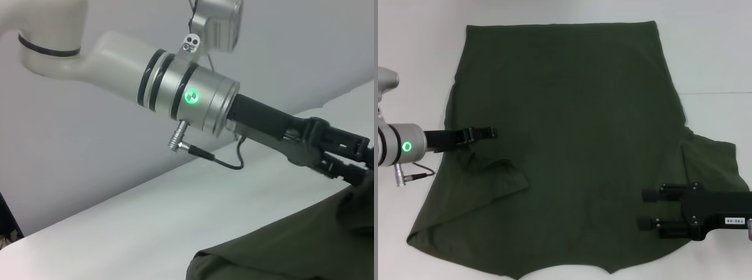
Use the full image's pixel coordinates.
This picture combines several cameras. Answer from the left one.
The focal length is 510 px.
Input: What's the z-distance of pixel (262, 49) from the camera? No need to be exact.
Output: 96 centimetres.
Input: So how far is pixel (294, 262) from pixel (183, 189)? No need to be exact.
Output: 33 centimetres.
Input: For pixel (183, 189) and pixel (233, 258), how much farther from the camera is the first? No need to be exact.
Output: 26 centimetres.
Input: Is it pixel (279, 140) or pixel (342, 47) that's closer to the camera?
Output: Pixel (279, 140).
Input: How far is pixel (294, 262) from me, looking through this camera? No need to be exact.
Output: 52 centimetres.
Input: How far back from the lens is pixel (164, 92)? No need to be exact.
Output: 56 centimetres.
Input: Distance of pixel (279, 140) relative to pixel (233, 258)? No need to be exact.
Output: 14 centimetres.
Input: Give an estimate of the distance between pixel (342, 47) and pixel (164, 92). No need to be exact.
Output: 57 centimetres.
